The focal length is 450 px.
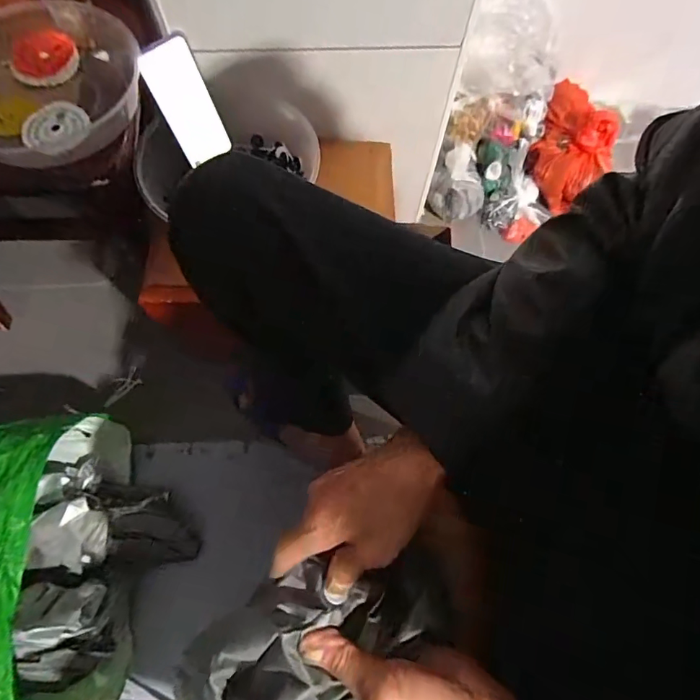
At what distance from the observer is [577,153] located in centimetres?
92.5

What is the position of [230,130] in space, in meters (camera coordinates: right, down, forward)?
(-0.175, -0.321, 0.658)

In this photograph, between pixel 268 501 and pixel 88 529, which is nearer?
pixel 88 529

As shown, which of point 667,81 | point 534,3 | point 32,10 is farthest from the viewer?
point 667,81

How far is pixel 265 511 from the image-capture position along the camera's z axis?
0.779 meters

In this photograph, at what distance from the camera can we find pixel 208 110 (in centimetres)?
62.5

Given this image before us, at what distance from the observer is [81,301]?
0.942 m

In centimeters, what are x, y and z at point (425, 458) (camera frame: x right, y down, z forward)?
(5.2, 7.5, 30.9)

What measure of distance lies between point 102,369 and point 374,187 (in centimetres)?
69.5

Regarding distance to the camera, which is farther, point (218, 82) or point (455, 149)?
point (455, 149)

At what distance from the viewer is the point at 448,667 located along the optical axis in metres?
0.314

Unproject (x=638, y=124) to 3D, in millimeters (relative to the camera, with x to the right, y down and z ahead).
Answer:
(639, -500, 996)

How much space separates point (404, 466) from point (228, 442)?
1.890 ft

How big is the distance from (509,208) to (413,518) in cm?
80.2

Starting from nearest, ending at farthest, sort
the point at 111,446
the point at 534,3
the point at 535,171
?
the point at 111,446 < the point at 534,3 < the point at 535,171

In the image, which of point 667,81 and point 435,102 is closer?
point 435,102

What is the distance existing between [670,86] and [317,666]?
1.428 m

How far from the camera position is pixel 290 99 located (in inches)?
25.41

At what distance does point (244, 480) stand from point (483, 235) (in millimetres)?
688

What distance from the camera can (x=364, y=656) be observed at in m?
0.309

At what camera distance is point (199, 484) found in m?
0.772

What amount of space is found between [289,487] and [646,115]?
3.612 ft

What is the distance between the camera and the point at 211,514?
0.755 meters
